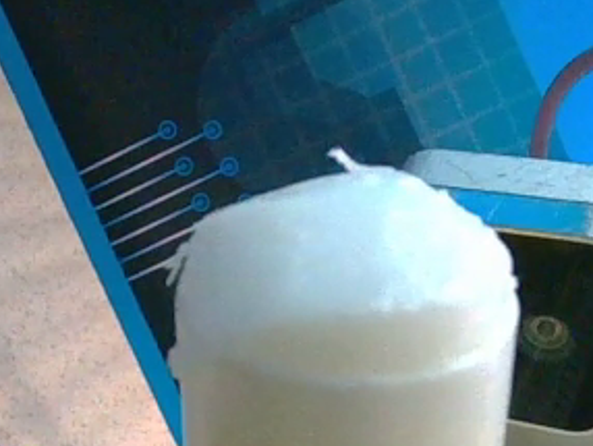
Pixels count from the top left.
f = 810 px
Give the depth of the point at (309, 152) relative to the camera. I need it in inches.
Approx. 28.9 inches.
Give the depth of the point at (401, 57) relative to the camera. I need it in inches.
Approx. 28.0 inches.
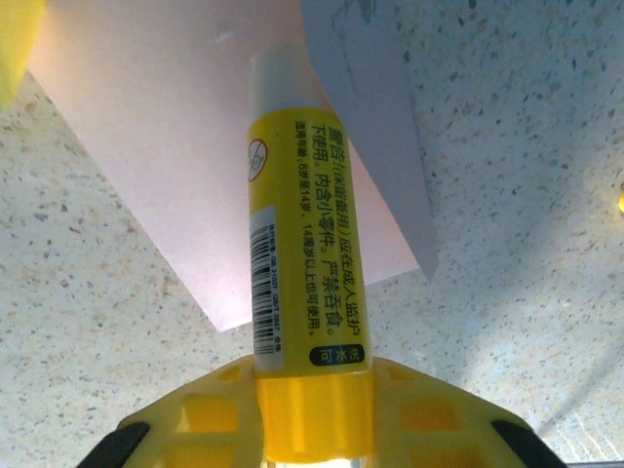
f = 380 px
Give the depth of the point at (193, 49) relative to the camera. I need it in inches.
Approx. 4.6 inches.
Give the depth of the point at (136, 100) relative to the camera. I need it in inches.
Approx. 4.8 inches.
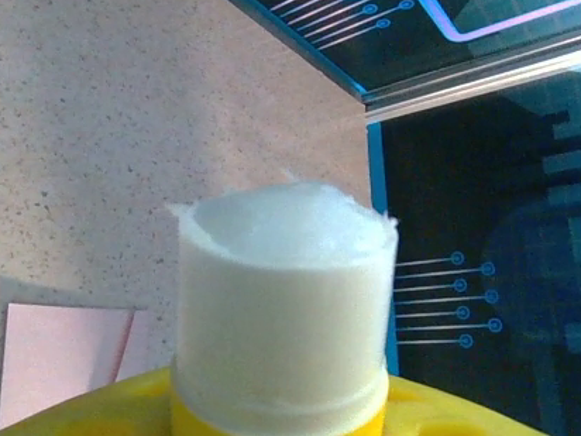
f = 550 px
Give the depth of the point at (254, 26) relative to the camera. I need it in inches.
Approx. 23.4 inches.
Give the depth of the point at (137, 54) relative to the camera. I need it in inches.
Approx. 17.3 inches.
